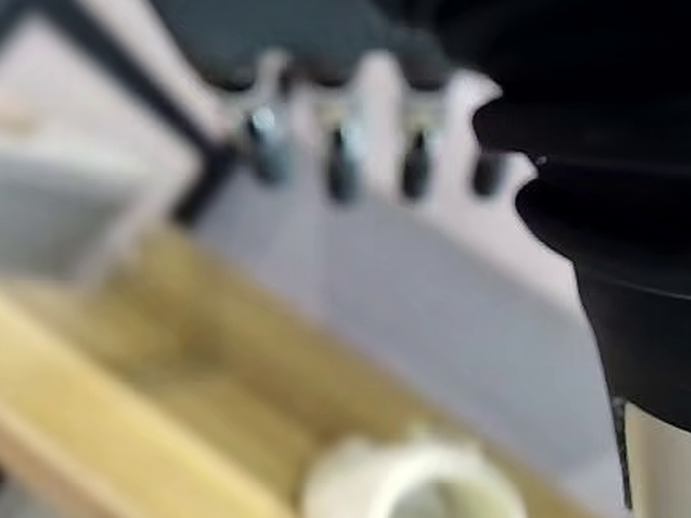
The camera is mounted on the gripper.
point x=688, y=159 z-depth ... 5 centimetres
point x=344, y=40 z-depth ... 10 centimetres
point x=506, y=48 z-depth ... 7 centimetres
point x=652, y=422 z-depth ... 9 centimetres
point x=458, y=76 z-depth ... 13 centimetres
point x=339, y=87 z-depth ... 14 centimetres
